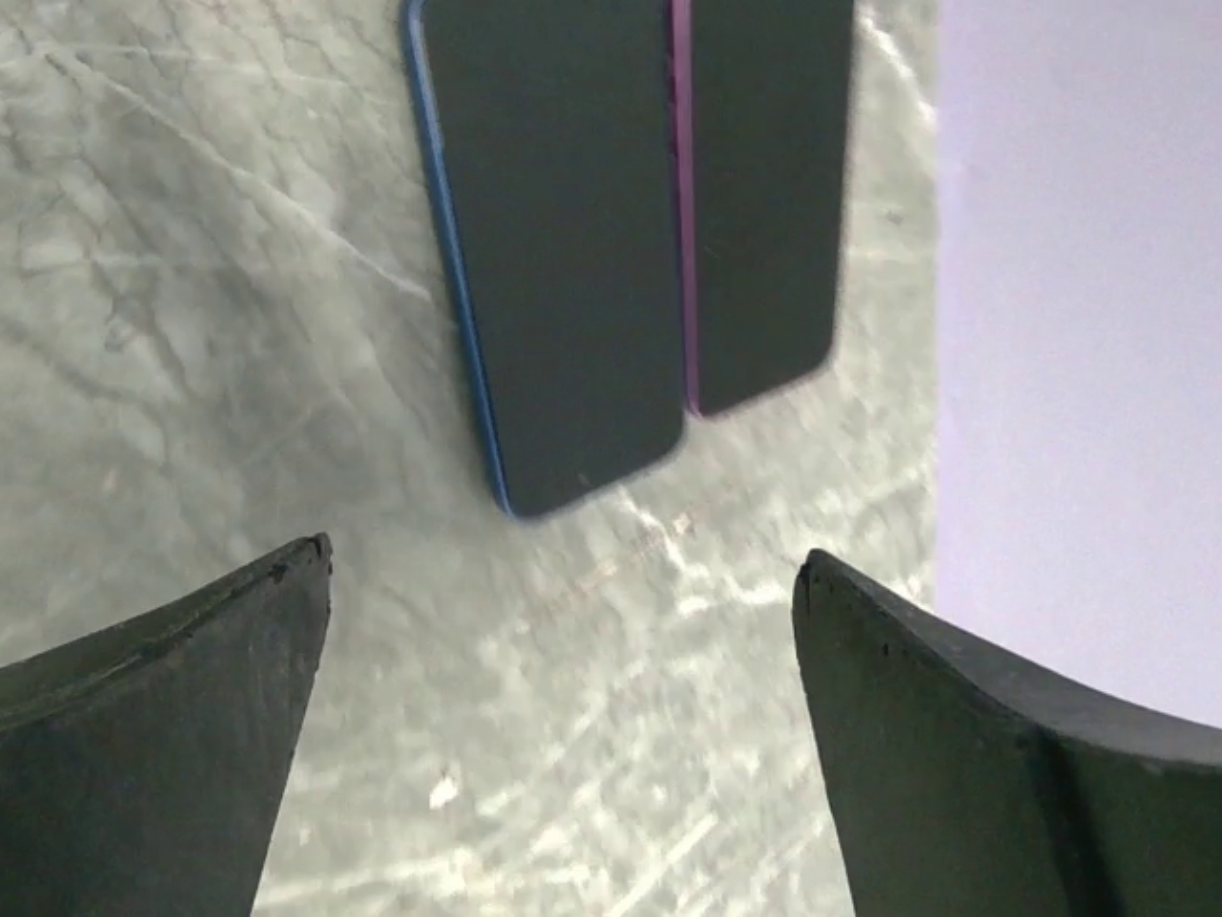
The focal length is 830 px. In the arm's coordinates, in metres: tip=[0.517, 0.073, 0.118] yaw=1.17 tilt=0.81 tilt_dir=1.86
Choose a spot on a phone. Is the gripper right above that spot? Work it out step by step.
Phone: at (539, 75)
Where the gripper would land: (352, 418)
Error right in the image ≈ 0.053 m
Error up in the image ≈ 0.082 m
Image right, in the arm's axes = (cos(yaw), sin(yaw)) = (cos(1.17), sin(1.17)) = (0.390, 0.921)
Image up, in the arm's axes = (-sin(yaw), cos(yaw)) = (-0.921, 0.390)
Move = error right × image right + error up × image up = 0.053 × (0.390, 0.921) + 0.082 × (-0.921, 0.390) = (-0.055, 0.081) m
Goal = tip + move = (0.517, 0.073) + (-0.055, 0.081) = (0.462, 0.154) m
Length of the move = √((-0.055)² + 0.081²) = 0.098 m
Lined up (within 0.02 m)? 0.098 ≥ 0.02, so no
